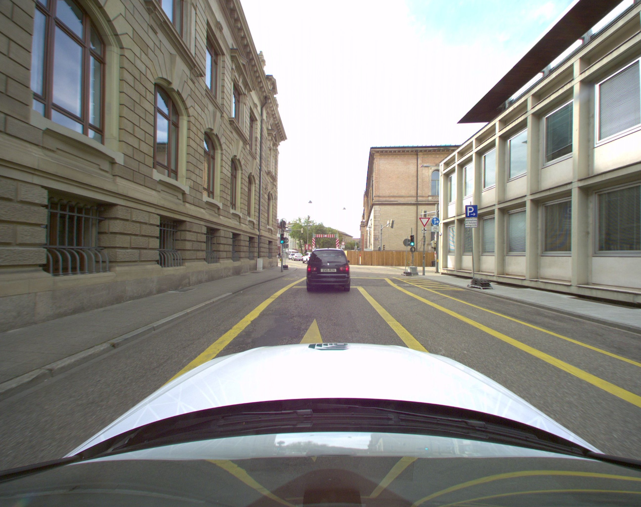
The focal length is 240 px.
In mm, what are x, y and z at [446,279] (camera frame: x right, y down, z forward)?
(7505, 1647, 14842)

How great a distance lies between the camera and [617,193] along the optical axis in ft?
25.1

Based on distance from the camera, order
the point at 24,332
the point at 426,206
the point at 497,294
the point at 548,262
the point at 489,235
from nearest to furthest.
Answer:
the point at 24,332 → the point at 497,294 → the point at 548,262 → the point at 489,235 → the point at 426,206

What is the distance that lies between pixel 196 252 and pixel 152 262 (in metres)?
2.69

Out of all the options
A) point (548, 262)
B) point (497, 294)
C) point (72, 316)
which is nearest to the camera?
point (72, 316)

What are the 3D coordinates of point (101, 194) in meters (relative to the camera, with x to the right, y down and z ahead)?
(-5.66, -1.43, 6.09)

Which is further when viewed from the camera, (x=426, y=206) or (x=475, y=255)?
(x=426, y=206)

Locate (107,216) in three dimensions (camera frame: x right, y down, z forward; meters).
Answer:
(-5.93, -0.95, 6.54)

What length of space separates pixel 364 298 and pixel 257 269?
13608mm

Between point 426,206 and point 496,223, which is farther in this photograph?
point 426,206

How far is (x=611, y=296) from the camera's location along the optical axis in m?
7.47

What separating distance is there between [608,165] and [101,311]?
15.4 m

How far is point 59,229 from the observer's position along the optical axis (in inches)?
213

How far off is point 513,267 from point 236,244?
15.9m

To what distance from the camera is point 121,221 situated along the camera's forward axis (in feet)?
21.8

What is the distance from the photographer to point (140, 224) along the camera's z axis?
7.40m

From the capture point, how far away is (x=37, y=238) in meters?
4.73

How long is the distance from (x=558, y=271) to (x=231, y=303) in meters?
12.3

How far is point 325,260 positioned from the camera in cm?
900

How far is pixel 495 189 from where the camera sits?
41.7 feet

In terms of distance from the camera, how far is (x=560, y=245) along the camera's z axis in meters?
10.3

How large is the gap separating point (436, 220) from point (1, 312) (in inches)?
790

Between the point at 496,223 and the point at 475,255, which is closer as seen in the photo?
the point at 496,223
